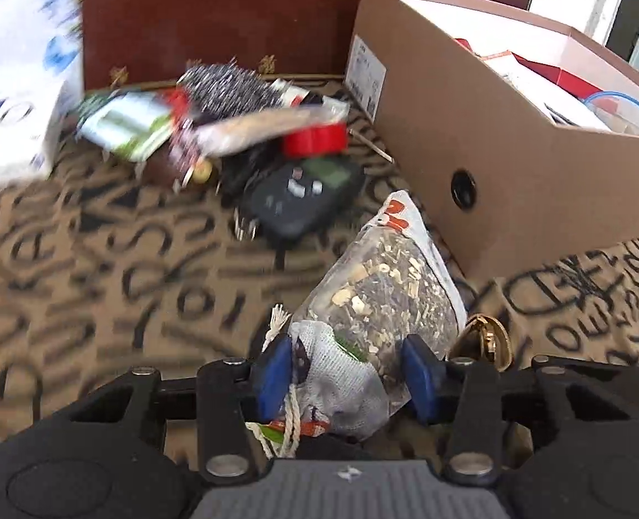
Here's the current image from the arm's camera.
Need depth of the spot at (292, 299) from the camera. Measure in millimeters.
226
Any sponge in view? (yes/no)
no
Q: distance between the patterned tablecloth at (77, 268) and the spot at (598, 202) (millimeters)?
326
